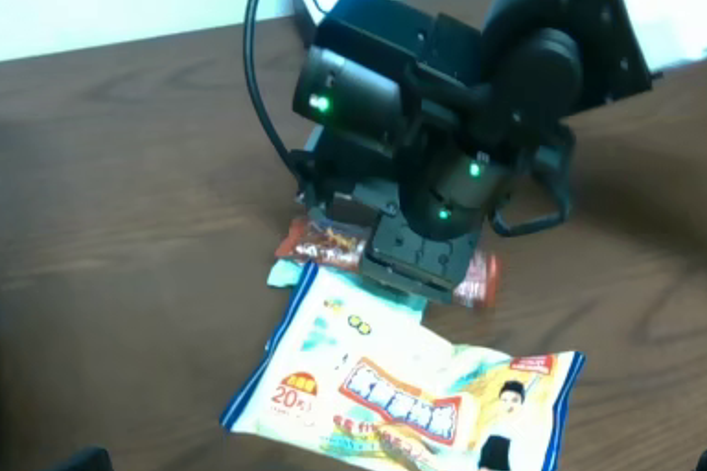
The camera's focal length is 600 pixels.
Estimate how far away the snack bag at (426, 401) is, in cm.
41.0
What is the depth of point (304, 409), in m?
0.411
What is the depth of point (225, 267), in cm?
50.5
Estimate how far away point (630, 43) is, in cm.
23.8
